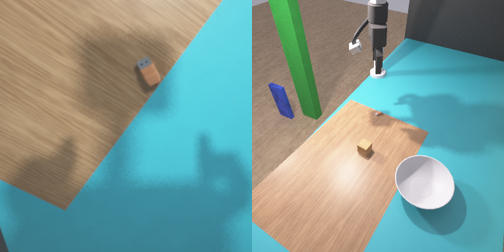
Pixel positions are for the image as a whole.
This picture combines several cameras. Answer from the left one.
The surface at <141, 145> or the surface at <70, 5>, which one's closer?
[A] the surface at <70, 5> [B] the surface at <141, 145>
A
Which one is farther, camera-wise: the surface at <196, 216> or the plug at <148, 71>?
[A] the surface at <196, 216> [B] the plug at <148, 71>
A
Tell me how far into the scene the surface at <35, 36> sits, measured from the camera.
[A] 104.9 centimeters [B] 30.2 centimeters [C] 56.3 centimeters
B
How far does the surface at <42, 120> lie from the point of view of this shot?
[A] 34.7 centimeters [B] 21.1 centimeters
A
